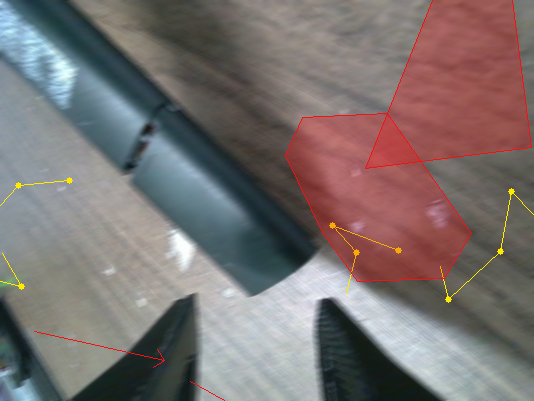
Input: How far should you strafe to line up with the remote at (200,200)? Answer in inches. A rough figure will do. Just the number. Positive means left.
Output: 1
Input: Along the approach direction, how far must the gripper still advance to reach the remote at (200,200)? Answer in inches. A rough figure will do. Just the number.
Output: 1
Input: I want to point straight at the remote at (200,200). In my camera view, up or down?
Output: up
